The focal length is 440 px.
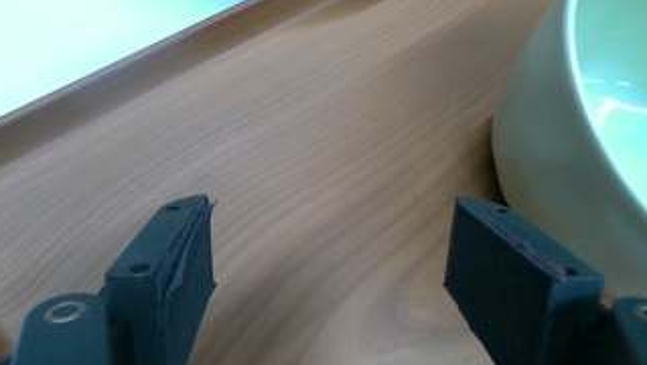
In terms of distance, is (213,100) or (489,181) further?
(489,181)

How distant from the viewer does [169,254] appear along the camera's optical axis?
7.3cm

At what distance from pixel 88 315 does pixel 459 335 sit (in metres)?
0.123

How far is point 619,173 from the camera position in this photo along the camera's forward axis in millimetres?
101

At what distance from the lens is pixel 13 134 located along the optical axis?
0.125m

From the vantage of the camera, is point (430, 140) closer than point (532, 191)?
No

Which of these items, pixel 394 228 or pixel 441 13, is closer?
pixel 394 228

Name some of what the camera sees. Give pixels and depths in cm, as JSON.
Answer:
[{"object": "pale green bowl", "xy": [627, 116], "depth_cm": 19.3}]

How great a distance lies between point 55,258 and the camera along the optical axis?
0.122 meters

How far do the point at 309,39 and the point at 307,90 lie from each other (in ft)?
0.074

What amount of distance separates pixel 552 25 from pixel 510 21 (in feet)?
0.309

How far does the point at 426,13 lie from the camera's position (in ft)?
0.643

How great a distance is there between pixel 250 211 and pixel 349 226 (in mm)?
34

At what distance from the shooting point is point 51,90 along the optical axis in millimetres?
141

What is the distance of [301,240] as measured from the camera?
145mm

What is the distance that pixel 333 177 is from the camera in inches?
6.18

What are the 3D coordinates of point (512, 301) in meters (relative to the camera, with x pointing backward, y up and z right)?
(-0.080, -0.021, 0.033)

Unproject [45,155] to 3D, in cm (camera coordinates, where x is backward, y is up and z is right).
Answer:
(-13.1, 0.9, -8.7)
